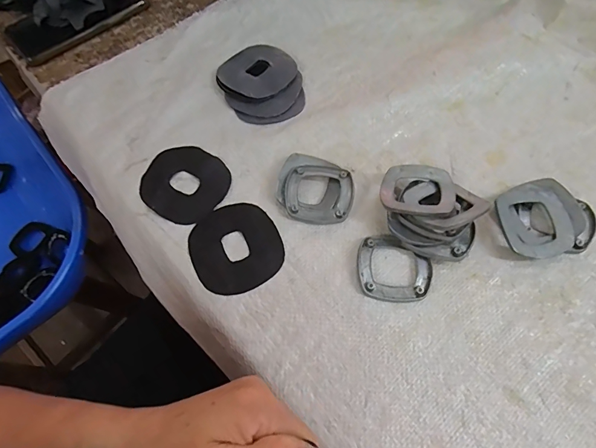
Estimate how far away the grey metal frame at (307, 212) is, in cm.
35.4
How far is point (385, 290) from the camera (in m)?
0.315
